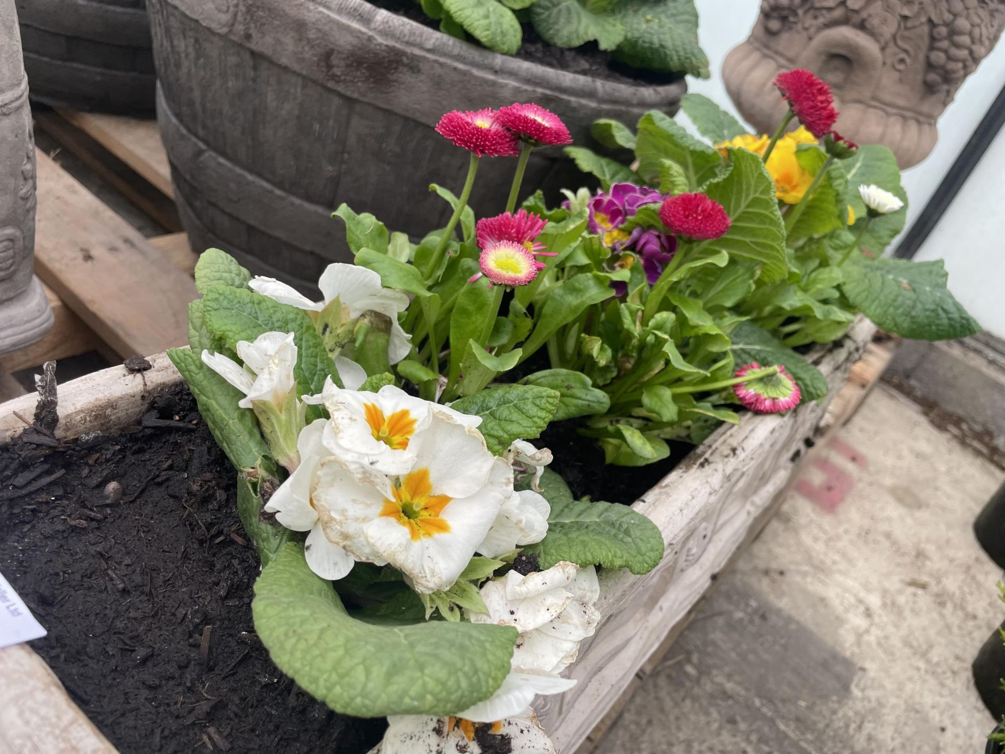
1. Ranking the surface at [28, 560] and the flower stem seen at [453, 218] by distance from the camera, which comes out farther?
The flower stem seen at [453, 218] is deeper.
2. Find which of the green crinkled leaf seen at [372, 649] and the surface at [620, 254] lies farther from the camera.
I think the surface at [620, 254].
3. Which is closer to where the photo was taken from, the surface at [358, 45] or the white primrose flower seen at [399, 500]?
The white primrose flower seen at [399, 500] is the nearer one.
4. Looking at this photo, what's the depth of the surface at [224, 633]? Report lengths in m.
I'd estimate 0.362 metres.
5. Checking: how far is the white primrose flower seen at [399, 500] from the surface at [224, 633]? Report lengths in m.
Roughly 0.070 metres in a straight line.
